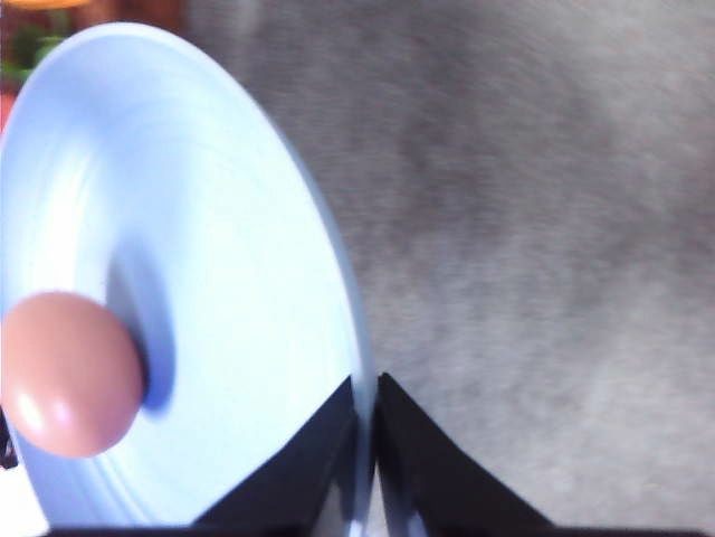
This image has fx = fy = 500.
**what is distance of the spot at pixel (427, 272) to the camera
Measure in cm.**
20.1 centimetres

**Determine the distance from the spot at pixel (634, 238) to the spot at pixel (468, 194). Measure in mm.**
58 millimetres

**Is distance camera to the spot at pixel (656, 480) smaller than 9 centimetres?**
no

